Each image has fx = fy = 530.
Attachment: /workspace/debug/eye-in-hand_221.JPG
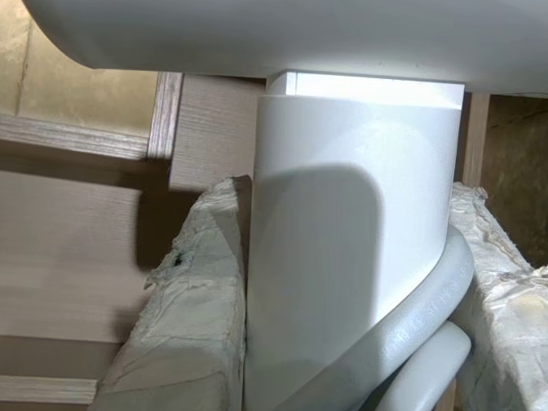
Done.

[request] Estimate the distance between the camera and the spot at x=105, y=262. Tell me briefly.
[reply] Around 50.3 centimetres.
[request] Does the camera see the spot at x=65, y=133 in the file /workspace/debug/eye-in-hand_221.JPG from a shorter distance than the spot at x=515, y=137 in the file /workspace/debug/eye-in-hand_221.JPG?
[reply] Yes
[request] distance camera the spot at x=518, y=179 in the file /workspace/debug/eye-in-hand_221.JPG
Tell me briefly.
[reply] Looks like 56.9 centimetres.
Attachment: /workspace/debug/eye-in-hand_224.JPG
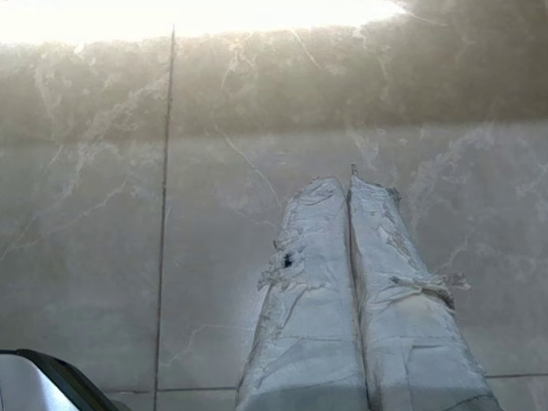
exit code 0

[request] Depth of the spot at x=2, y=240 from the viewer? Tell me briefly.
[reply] It's 70.4 centimetres away.
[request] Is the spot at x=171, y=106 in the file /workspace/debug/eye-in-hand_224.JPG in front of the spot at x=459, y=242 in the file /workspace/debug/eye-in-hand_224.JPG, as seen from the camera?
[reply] No
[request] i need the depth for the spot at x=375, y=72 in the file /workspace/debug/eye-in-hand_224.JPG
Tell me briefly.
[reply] 77.2 centimetres or so.
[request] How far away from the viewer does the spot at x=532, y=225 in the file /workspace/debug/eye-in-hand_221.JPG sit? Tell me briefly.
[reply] Around 53.8 centimetres.
